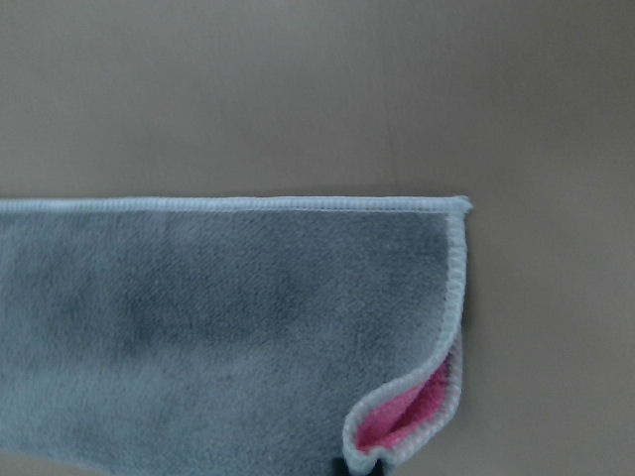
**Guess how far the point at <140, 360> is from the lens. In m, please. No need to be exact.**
About 0.20 m from the camera.

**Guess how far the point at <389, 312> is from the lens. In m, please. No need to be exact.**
About 0.19 m from the camera.

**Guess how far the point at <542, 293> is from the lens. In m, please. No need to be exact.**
About 0.18 m from the camera.

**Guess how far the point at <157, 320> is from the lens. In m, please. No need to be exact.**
About 0.20 m from the camera.

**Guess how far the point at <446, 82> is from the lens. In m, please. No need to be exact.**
About 0.17 m from the camera.

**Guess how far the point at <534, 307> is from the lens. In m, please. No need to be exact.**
About 0.18 m from the camera.

